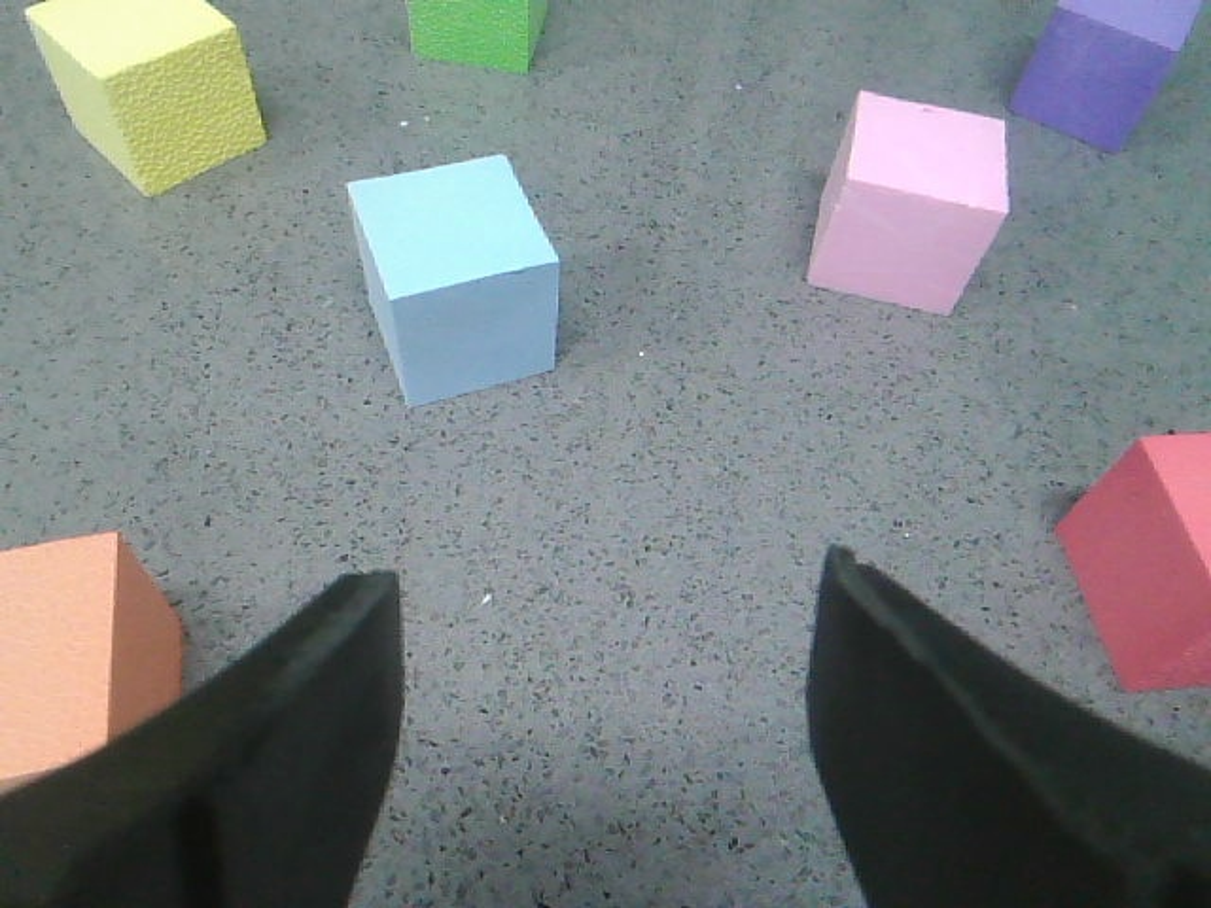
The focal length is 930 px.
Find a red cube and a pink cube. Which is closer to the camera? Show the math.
Red cube: pixel (1155, 568), depth ≈ 29.0 cm
Pink cube: pixel (911, 199), depth ≈ 36.0 cm
Comparison: 29.0 < 36.0
Closer: red cube
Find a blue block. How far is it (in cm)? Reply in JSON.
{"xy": [456, 273], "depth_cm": 31.2}
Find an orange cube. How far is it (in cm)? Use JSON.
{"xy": [76, 642], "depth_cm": 22.8}
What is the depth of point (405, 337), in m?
0.321
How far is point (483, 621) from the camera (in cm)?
30.4
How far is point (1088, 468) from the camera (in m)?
0.360
